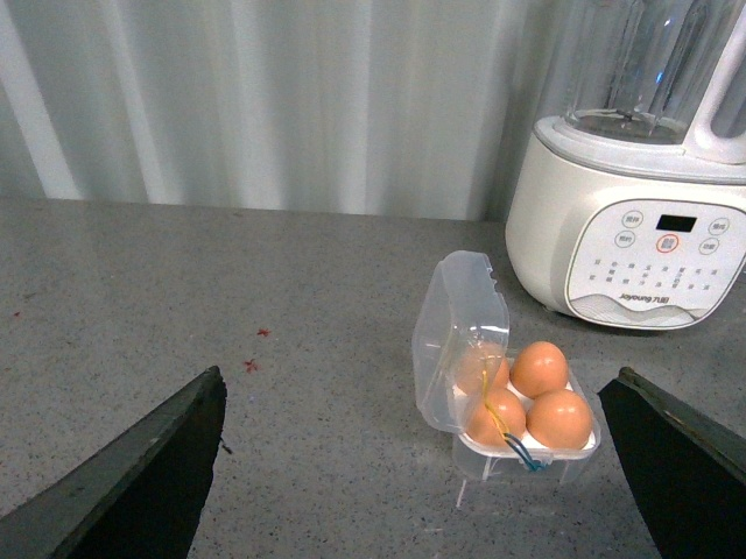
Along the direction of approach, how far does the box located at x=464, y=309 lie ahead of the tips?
14.5 cm.
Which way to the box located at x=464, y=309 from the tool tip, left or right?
Right.
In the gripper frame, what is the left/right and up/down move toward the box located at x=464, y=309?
Right 4.3 cm; down 7.4 cm.
